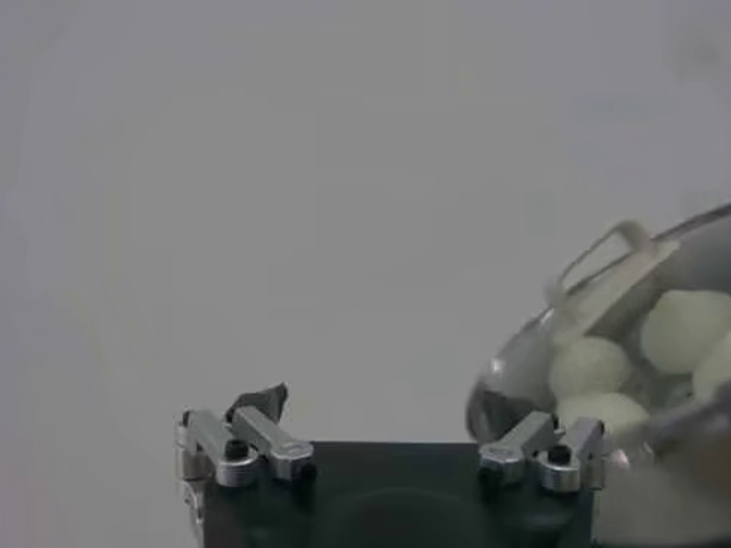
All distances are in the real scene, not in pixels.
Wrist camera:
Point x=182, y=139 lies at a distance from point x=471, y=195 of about 385 mm.
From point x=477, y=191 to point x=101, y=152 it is 491 mm.
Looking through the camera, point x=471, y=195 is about 655 mm away.
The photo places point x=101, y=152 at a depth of 628 mm.
